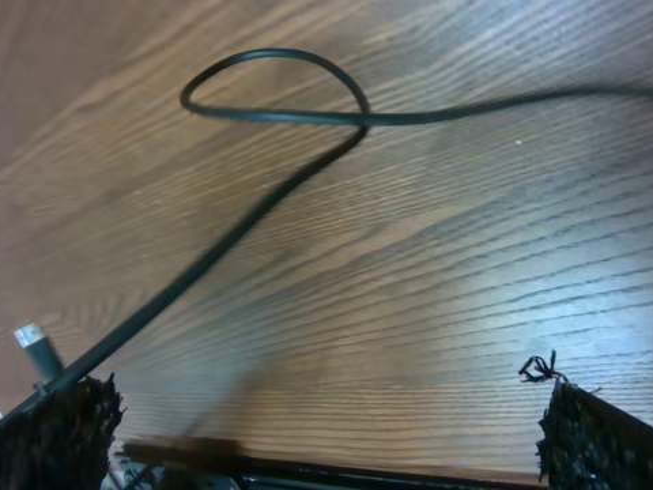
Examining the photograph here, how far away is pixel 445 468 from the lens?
12.87 inches

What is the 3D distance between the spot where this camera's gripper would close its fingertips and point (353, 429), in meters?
0.288

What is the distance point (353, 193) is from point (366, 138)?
0.117 feet

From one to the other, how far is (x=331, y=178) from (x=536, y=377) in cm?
16.9

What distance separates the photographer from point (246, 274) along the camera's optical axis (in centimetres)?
33.9

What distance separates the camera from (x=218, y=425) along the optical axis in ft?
1.512

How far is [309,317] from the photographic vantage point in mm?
328

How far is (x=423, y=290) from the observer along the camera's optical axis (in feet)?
0.883

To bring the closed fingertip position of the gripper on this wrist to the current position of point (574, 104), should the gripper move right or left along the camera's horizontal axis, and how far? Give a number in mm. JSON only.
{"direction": "right", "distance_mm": 107}

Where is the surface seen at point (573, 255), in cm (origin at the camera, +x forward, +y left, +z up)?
(21.8, -12.4, -0.5)

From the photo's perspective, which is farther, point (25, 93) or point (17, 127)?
point (17, 127)

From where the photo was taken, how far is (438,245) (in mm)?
251

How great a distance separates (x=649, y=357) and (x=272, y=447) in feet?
1.082

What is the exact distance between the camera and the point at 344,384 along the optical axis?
1.114ft

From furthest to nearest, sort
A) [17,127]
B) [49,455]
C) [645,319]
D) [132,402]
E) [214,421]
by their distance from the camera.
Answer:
1. [132,402]
2. [214,421]
3. [17,127]
4. [645,319]
5. [49,455]

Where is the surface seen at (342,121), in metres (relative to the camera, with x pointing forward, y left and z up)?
(0.248, -0.009, 0.069)

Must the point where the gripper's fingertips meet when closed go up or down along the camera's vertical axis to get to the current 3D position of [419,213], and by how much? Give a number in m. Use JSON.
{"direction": "up", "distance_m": 0.052}

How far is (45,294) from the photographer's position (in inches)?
20.58

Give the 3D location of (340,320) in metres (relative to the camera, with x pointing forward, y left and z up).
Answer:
(0.314, -0.010, -0.053)

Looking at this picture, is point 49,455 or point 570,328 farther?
point 570,328

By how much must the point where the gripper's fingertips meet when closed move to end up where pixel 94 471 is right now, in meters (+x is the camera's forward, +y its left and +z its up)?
(-0.008, 0.047, -0.010)

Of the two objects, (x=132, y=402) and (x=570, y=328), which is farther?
(x=132, y=402)

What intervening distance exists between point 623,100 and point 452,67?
0.243 feet

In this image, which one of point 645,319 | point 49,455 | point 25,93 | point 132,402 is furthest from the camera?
point 132,402

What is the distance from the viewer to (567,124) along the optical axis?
19.5 cm

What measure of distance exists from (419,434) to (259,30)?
0.961ft
